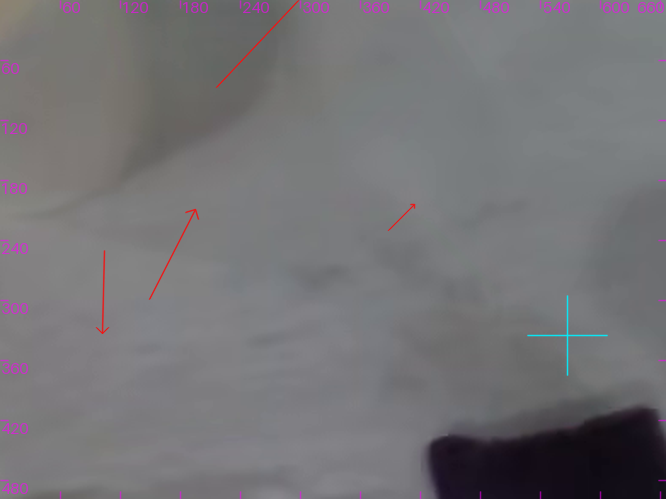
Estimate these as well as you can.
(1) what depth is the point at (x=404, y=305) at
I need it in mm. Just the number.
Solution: 229
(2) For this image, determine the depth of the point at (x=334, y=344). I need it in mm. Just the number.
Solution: 227
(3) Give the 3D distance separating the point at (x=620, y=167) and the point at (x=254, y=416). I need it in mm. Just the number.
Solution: 100
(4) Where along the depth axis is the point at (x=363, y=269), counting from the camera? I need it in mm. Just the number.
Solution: 231
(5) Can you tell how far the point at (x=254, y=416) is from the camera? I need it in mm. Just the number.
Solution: 224
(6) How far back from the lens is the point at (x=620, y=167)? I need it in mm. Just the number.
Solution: 233
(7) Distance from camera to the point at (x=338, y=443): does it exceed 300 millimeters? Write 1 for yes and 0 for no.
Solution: 0
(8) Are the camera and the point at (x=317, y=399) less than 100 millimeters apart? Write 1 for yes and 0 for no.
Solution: 0
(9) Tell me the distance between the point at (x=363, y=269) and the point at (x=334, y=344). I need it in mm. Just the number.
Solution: 18
